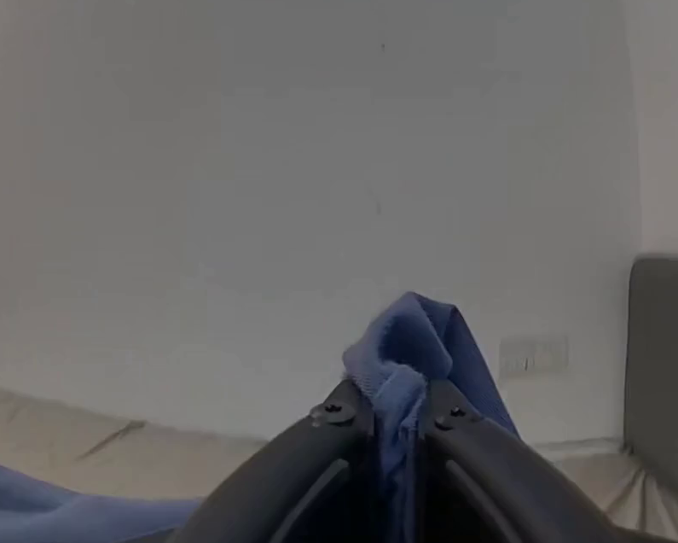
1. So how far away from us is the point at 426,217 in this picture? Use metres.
1.157 metres
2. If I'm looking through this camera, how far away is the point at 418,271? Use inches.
46.0 inches
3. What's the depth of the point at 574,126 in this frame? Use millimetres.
1090 millimetres
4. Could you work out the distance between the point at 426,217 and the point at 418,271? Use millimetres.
135 millimetres
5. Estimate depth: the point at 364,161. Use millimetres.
1169 millimetres
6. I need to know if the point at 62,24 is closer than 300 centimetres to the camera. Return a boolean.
True
